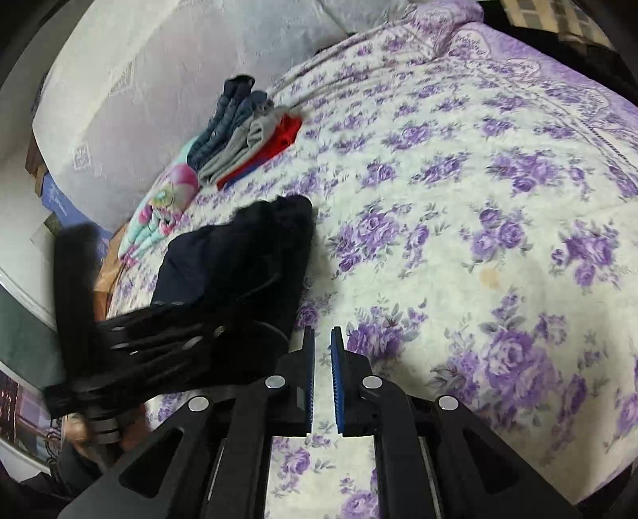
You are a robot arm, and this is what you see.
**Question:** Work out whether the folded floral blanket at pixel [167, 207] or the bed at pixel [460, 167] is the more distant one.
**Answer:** Looks like the folded floral blanket.

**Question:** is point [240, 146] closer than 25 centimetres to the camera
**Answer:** No

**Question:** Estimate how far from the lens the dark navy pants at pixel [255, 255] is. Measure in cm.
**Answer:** It's 19.4 centimetres away.

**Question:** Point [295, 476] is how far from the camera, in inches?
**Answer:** Looks like 4.5 inches.

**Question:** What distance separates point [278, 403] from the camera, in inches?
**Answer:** Point [278, 403] sits about 2.8 inches away.

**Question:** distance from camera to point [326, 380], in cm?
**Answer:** 14.9 centimetres or so.

